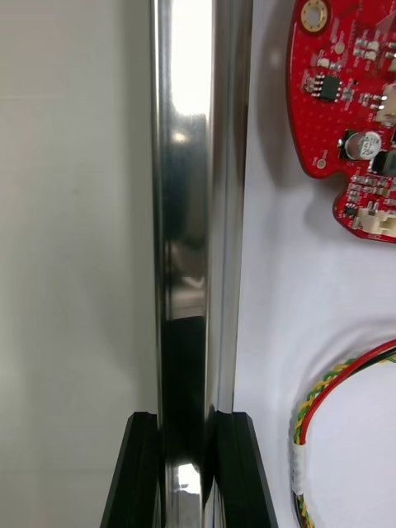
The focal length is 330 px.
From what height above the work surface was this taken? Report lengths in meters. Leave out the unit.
0.101
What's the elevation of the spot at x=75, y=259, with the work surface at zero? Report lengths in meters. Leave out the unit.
0.000
